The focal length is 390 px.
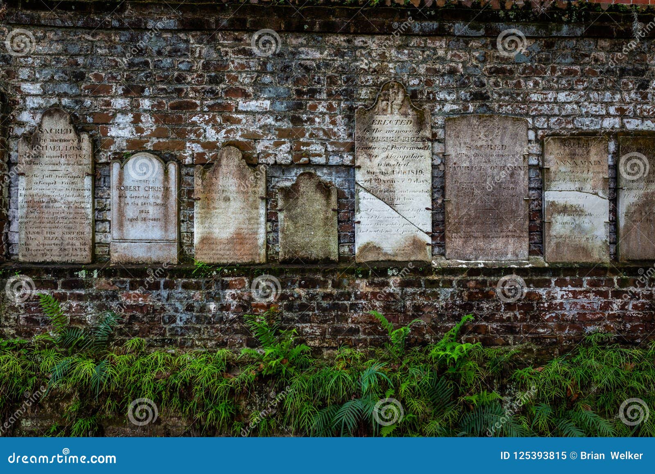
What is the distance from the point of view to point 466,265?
390 cm

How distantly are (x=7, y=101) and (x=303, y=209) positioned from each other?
307 centimetres

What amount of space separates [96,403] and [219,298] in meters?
1.32

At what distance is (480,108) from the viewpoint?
397 centimetres

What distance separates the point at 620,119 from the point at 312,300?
12.1ft

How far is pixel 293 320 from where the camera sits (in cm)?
390

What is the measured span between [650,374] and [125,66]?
5709 millimetres

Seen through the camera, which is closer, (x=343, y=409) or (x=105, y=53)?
(x=343, y=409)

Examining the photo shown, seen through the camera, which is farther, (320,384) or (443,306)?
(443,306)

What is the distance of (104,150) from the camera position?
3.85m

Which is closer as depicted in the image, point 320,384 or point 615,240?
point 320,384

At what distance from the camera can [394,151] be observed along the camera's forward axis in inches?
153

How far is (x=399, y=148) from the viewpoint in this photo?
3898 millimetres

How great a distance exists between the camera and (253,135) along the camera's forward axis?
390 cm

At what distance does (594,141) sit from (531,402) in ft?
8.76

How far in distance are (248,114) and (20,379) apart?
3.11m

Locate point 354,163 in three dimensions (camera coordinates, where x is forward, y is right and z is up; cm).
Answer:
(390, 27, 74)

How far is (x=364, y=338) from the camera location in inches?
154

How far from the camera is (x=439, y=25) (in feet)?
12.9

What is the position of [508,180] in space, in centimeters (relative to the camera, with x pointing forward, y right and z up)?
(395, 184, 58)

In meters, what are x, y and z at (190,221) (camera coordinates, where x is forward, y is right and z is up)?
(3.91, -1.38, 0.16)
